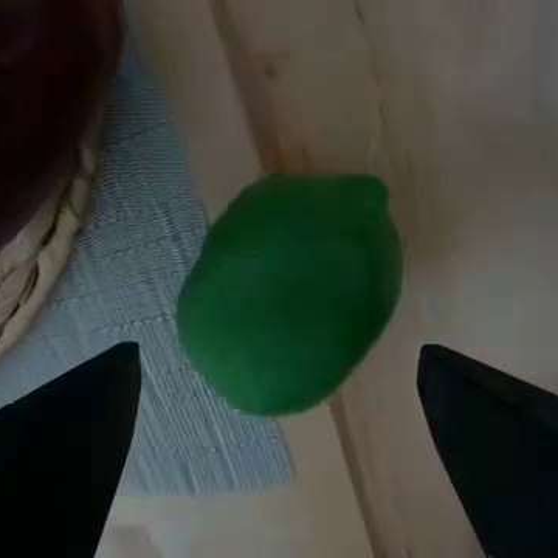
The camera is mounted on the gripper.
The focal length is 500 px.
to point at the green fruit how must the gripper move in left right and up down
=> right: 0.0 centimetres / up: 1.5 centimetres
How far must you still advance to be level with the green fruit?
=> 0.7 centimetres
